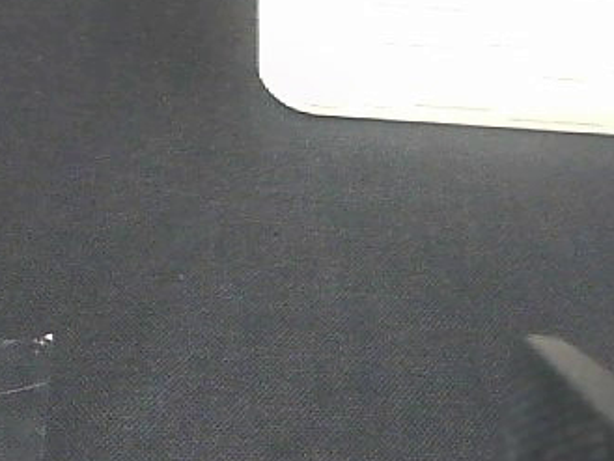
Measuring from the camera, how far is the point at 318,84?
1.454 ft

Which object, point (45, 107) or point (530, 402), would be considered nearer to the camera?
point (530, 402)

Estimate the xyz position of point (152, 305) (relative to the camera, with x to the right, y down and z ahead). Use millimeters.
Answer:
(-65, 31, 391)

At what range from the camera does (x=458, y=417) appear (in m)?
0.38

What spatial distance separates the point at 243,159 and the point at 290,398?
0.405 ft

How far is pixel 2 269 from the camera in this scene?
15.34 inches

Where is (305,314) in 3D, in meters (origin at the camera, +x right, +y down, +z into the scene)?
(-0.001, 0.035, 0.401)

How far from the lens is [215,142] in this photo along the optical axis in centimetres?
44.9

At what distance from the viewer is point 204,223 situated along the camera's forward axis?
42.0 centimetres

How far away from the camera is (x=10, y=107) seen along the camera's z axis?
17.37 inches

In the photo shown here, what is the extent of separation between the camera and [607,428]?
0.10 metres

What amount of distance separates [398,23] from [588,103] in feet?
0.36

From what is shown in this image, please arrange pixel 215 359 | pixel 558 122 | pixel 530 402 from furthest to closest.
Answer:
pixel 558 122
pixel 215 359
pixel 530 402

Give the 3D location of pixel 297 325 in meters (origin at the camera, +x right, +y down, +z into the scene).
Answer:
(-0.004, 0.040, 0.397)

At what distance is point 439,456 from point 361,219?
0.370ft

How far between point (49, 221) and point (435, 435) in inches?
7.33

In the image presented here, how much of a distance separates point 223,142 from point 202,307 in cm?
9.3

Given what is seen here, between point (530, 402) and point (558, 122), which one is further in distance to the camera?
point (558, 122)

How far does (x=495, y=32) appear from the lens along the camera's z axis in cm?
40.7

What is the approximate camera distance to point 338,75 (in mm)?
435

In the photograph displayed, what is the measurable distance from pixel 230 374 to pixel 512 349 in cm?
11.9

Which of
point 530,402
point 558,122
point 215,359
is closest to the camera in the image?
point 530,402
